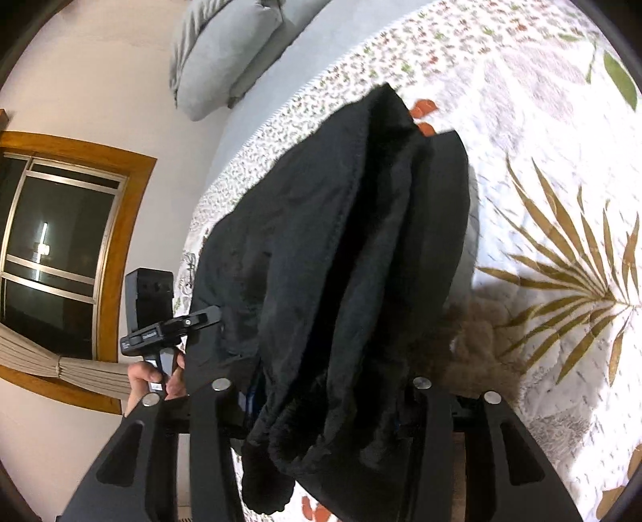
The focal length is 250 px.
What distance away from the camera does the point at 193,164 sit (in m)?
1.422

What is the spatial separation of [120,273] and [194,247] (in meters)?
0.897

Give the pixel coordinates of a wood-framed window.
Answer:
(60, 241)

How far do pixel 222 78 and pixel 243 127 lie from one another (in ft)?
1.128

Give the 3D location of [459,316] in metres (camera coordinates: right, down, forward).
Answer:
(0.074, 0.023, 0.115)

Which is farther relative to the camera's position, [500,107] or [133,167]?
[133,167]

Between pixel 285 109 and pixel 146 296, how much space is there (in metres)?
0.415

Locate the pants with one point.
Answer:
(341, 261)

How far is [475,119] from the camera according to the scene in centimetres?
11.8

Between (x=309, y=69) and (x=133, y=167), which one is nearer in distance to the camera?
(x=309, y=69)

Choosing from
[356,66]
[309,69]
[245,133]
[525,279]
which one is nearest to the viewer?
[525,279]

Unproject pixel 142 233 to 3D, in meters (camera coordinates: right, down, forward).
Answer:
(-1.106, -0.238, 1.223)

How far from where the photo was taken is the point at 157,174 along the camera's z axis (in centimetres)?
126.3

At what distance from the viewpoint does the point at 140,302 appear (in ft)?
0.885

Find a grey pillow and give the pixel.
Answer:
[224,52]

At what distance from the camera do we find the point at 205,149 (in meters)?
1.468

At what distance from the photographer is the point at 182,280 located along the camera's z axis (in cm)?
77.0

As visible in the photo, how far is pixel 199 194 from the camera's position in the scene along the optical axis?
4.788 feet

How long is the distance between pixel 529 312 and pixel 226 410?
134 millimetres

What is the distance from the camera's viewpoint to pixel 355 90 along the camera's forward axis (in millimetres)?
242
